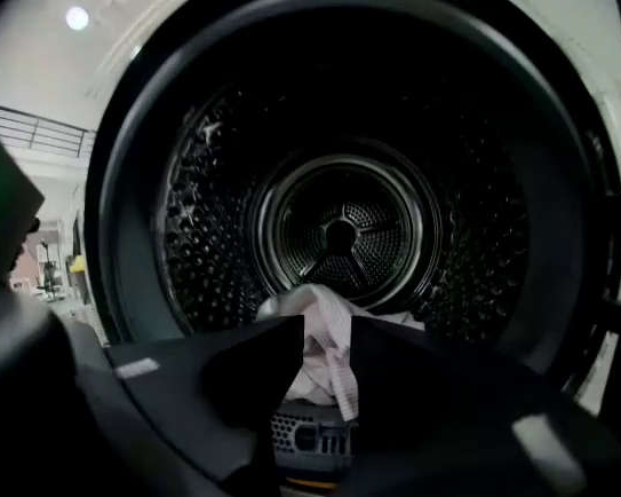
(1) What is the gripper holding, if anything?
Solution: It appears to be holding a pale, crumpled piece of cloth between its dark fingers.
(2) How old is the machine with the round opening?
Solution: I can't tell its age from the photo.
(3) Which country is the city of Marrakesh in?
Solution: Morocco
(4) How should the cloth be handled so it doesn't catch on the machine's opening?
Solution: Grip it firmly, gather up any loose ends, and move it slowly through the middle of the opening.
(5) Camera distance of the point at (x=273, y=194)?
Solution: 49.4 cm
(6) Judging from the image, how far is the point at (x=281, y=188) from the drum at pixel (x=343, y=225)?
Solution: 21.3 cm
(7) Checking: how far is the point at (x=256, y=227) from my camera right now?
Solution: 51.1 cm
